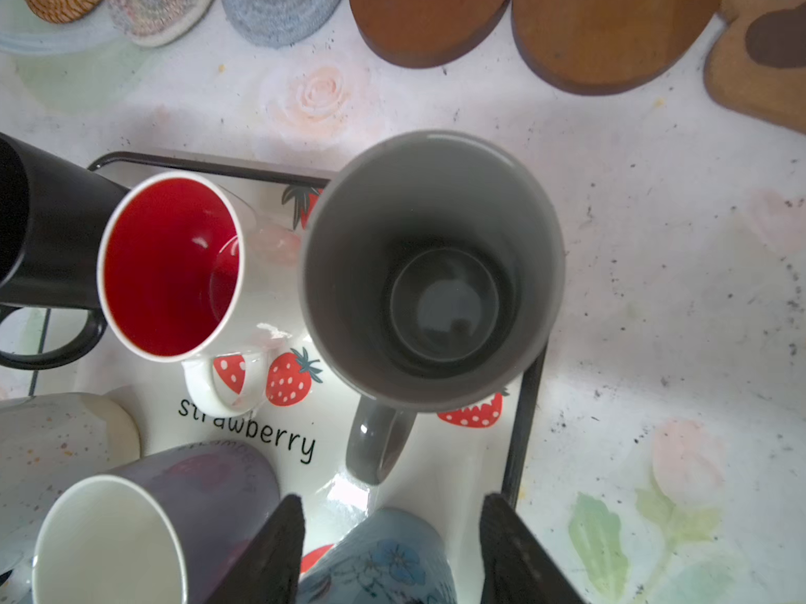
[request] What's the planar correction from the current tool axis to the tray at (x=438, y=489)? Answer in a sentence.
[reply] To line the gripper up with the tray at (x=438, y=489) in its own frame, it should move 3.0cm right and 9.5cm down.
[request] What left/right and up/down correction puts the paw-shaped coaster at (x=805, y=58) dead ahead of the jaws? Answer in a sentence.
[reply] Lining up the fingers on the paw-shaped coaster at (x=805, y=58) means moving them 21.5cm right and 11.6cm up.
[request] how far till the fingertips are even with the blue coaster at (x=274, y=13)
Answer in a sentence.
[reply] The axial distance from the jaws to the blue coaster at (x=274, y=13) is 25.7cm.
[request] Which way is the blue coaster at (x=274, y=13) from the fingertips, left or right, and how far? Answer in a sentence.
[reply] The arm's lateral step to align the jaws with the blue coaster at (x=274, y=13) is 8.0cm left.
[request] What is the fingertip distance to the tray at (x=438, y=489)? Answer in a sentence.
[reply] The straight-line distance between the gripper tips and the tray is 12.9cm.
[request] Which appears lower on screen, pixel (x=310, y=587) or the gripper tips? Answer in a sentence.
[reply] In the image, pixel (x=310, y=587) appears lower than the gripper tips.
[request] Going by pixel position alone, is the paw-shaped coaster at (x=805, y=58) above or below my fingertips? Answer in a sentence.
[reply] In the image, the paw-shaped coaster at (x=805, y=58) is above the fingertips.
